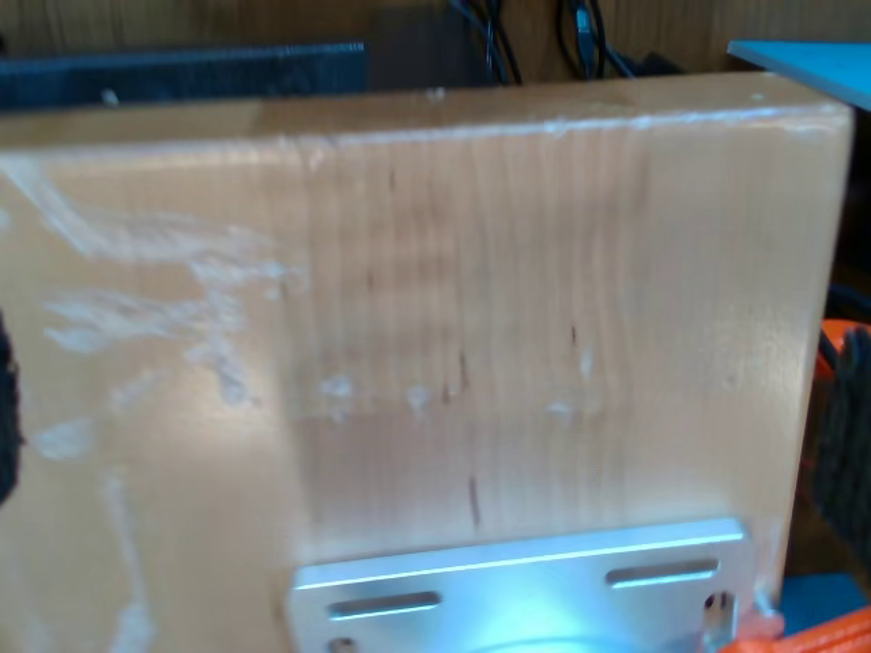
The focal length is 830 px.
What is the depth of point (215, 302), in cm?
18.9
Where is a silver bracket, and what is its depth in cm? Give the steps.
Position in the image: (517, 592)
Endpoints: (291, 630), (749, 580)
Apparent span = √((749 − 291)² + (630 − 580)²) = 461 px
Real span ≈ 12.6 cm
Depth = focal length × real span ÷ apparent span = 830 × 12.6 ÷ 461 = 22.7 cm
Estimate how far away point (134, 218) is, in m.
0.179
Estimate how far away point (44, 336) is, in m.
0.191
